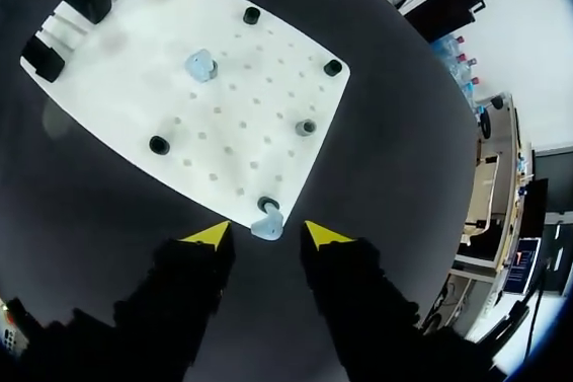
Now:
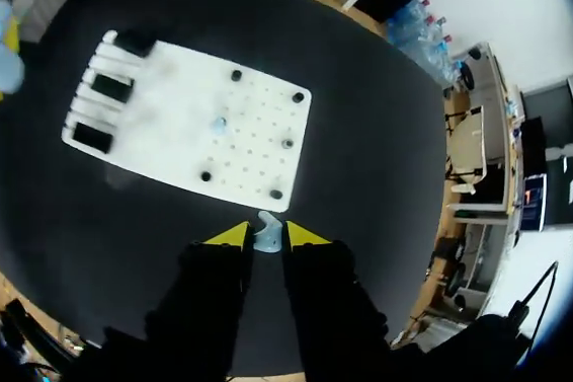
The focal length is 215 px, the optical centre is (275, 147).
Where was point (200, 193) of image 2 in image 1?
[145, 170]
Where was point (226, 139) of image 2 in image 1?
[211, 96]
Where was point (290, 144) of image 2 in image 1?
[309, 129]
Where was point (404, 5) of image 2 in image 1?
[440, 37]
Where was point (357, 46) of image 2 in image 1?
[406, 41]
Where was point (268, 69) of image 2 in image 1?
[298, 24]
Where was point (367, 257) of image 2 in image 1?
hidden
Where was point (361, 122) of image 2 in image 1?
[403, 129]
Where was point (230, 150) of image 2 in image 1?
[212, 115]
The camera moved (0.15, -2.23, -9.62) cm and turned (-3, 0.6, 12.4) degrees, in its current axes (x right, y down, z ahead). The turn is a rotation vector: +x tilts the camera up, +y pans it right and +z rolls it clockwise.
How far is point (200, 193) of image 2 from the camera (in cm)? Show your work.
In image 1: (145, 170)
Lens distortion: too large to triangulate
Estimated depth ~ 21.8 cm
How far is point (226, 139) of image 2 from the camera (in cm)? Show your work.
In image 1: (211, 96)
Lens distortion: small
Without the rotation = (211, 96) rotated by (3, -0.6, -12.4) degrees = (197, 99)
Parallax in y = 99 - 139 = -40 px
Pixels from centre = 99 - 147 = -48 px
Depth = (focal length * move down - pixels from centre * move ahead) / parallax = (215 * (-2.23) - (-48) * (-9.62)) / (-40) = (-479.45 - 461.76) / (-40) = -941.21 / (-40) = 23.5 cm
